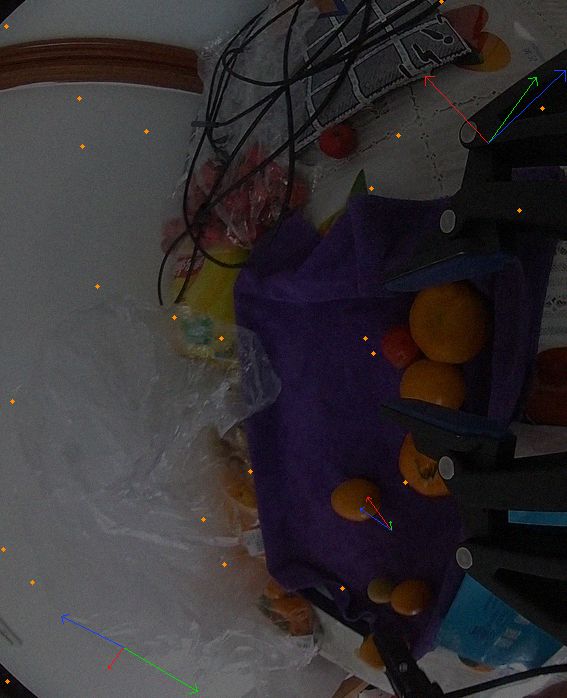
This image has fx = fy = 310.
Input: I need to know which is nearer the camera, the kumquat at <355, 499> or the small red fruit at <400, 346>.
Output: the small red fruit
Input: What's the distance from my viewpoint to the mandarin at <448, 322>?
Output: approx. 12.5cm
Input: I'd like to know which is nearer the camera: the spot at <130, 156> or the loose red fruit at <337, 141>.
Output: the loose red fruit at <337, 141>
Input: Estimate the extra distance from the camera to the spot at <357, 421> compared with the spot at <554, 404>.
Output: approx. 10.5cm
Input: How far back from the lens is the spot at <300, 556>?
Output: approx. 29.2cm
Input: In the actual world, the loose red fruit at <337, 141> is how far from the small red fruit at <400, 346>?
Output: approx. 14.6cm
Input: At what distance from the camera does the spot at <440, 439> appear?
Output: approx. 7.4cm
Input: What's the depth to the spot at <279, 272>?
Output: approx. 20.5cm
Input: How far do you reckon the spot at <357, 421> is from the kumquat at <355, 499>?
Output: approx. 5.7cm
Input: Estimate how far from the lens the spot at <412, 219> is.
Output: approx. 14.1cm
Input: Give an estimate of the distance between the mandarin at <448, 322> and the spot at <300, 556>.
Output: approx. 30.3cm
